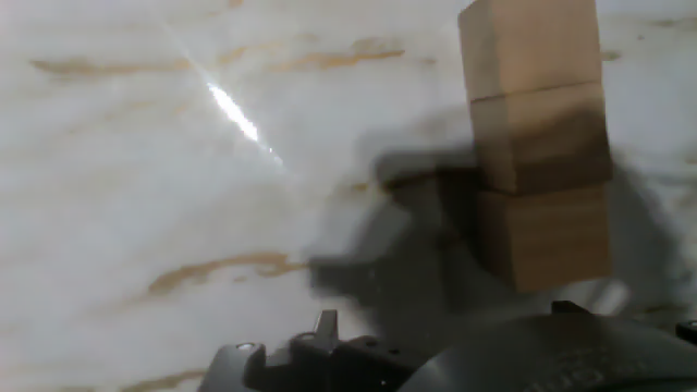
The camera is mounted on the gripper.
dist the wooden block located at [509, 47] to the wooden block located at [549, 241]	109 mm
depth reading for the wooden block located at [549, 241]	279 mm
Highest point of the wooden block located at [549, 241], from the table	52 mm
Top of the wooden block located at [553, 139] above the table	54 mm
